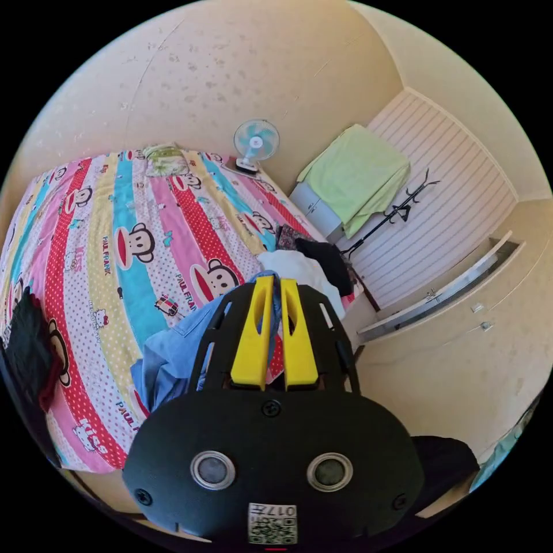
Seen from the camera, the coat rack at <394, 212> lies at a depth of 158.5 cm.
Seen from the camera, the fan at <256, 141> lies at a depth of 98.8 cm.
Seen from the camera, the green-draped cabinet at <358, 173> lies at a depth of 152.0 cm.
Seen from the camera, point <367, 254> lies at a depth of 216.7 cm.
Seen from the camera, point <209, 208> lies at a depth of 75.2 cm.
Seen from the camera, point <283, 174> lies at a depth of 176.7 cm.
